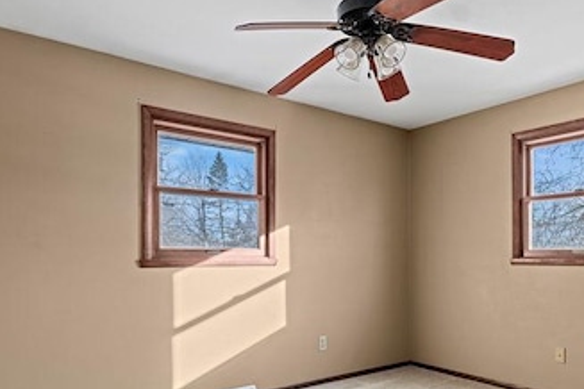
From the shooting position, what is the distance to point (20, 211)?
313cm

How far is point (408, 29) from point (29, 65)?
2285mm

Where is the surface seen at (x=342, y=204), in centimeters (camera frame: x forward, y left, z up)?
(467, -48, -11)

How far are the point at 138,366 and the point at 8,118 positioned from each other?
5.69 ft

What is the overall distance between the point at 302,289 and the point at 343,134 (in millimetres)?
1498

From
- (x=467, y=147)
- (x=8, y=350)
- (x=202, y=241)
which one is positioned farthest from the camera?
(x=467, y=147)

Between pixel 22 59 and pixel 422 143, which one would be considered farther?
pixel 422 143

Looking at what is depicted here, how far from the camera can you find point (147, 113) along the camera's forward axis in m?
3.67

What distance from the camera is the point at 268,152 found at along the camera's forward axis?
167 inches

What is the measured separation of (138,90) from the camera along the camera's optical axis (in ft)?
12.0

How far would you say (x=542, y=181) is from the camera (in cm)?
407

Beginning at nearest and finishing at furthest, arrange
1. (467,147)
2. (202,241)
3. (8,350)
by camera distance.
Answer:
(8,350) → (202,241) → (467,147)

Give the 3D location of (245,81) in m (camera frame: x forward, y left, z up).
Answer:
(3.96, 0.33, 0.83)

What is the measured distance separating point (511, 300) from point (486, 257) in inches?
17.2

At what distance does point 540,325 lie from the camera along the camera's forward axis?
3.84m

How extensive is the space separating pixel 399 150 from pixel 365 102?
3.06ft

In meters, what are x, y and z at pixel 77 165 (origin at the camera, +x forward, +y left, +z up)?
(3.36, 1.34, 0.16)

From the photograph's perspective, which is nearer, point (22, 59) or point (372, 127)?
point (22, 59)

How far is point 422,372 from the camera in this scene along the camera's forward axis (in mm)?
4601

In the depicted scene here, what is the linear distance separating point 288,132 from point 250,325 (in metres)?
1.64

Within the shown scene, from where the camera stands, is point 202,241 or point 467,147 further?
point 467,147

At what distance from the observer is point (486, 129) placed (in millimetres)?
4456

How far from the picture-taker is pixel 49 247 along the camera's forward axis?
3197mm
